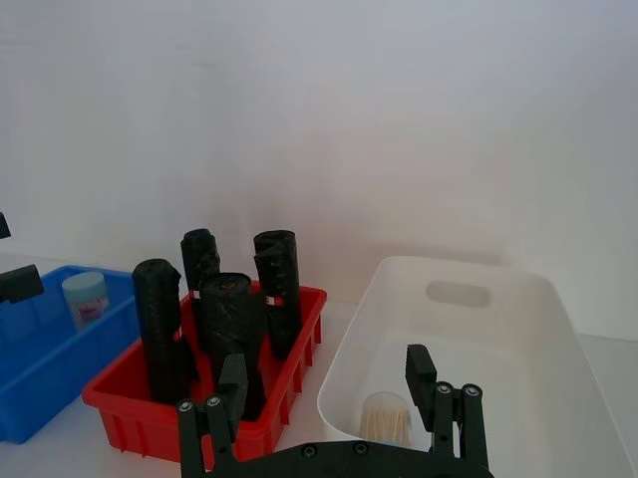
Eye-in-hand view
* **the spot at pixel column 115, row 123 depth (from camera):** 61.5 centimetres.
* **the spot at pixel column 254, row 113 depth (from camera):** 54.7 centimetres.
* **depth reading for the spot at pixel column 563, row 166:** 46.3 centimetres.
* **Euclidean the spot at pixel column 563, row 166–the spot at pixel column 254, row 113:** 40.0 centimetres.
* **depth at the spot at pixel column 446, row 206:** 52.2 centimetres.
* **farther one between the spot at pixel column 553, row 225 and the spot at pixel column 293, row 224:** The spot at pixel column 293, row 224.
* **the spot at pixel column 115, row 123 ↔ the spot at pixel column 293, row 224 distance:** 32.5 centimetres.
